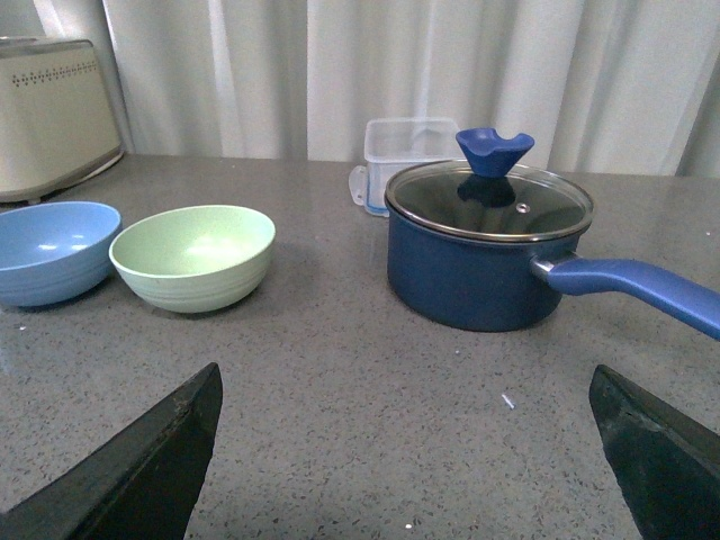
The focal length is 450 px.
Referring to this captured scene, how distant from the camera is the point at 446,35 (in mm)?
627

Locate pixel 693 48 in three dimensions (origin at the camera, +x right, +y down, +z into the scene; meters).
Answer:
(0.458, -0.312, 0.611)

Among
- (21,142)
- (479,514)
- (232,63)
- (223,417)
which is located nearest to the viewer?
(479,514)

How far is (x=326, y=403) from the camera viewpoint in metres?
0.295

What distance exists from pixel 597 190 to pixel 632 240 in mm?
159

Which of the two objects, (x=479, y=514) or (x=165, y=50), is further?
(x=165, y=50)

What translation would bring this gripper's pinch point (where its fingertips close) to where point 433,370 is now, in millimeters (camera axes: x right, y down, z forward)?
(45, 46, 222)

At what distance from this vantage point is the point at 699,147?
0.701 m

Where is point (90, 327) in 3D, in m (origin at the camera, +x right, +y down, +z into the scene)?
(-0.220, 0.043, 0.363)

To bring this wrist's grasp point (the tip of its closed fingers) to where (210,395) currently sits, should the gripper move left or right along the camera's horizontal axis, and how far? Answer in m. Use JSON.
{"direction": "left", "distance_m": 0.039}

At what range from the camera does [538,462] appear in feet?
0.843

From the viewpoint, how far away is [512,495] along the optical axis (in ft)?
0.785

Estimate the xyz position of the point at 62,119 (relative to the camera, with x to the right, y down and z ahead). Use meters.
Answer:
(-0.411, -0.215, 0.611)

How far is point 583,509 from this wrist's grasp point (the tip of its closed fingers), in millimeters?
199

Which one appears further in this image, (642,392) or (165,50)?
(165,50)

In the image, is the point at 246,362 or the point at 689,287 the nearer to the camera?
the point at 689,287

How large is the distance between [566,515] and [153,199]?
1.919 ft

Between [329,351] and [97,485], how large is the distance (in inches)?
10.94

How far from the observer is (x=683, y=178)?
69.6cm

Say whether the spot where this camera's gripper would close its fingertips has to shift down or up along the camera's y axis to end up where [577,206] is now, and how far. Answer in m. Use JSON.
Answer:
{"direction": "up", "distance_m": 0.076}

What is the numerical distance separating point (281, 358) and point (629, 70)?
0.645 metres

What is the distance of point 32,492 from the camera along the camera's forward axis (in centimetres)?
24.1

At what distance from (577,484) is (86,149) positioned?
2.421ft

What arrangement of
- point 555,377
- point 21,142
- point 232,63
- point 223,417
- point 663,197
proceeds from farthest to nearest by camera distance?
point 232,63 → point 663,197 → point 21,142 → point 555,377 → point 223,417

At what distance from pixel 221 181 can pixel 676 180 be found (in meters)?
0.697

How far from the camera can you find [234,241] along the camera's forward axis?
44.1 centimetres

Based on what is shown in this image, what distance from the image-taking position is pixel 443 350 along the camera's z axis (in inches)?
13.47
